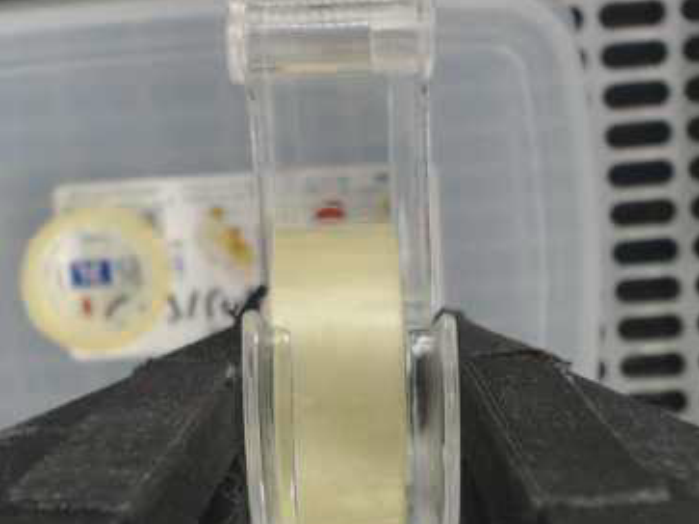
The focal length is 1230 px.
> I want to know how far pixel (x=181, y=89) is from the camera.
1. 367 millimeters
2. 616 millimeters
1
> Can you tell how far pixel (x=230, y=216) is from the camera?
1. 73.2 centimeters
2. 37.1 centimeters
2
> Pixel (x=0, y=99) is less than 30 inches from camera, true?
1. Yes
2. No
1
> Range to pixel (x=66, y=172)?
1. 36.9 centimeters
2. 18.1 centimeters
1
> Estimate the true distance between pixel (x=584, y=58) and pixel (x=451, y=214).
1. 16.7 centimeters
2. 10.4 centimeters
2
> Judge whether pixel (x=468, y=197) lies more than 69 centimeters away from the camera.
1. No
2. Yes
1
